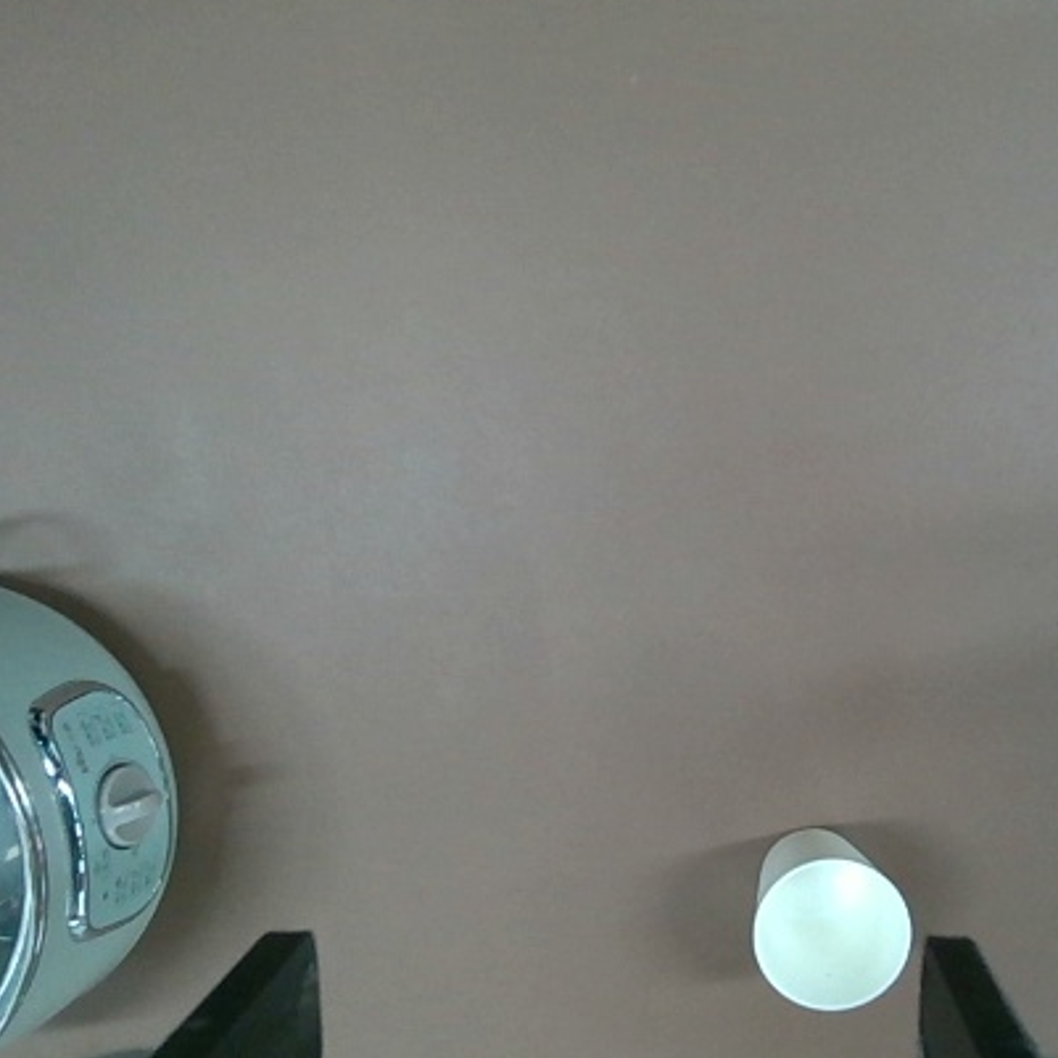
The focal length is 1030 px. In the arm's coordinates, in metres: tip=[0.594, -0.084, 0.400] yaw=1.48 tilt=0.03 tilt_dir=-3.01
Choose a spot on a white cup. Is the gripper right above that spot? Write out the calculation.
White cup: pixel (829, 930)
Spot straight below the gripper: (672, 675)
Error right in the picture ≈ 0.077 m
Error up in the picture ≈ -0.119 m
Picture right, in the arm's axes = (cos(yaw), sin(yaw)) = (cos(1.48), sin(1.48)) = (0.091, 0.996)
Picture up, in the arm's axes = (-sin(yaw), cos(yaw)) = (-0.996, 0.091)
Move = error right × picture right + error up × picture up = 0.077 × (0.091, 0.996) + (-0.119) × (-0.996, 0.091) = (0.126, 0.066) m
New position = tip + move = (0.594, -0.084) + (0.126, 0.066) = (0.720, -0.018) m
Distance to move = √(0.126² + 0.066²) = 0.142 m
Lined up (within 0.02 m)? 0.142 ≥ 0.02, so no
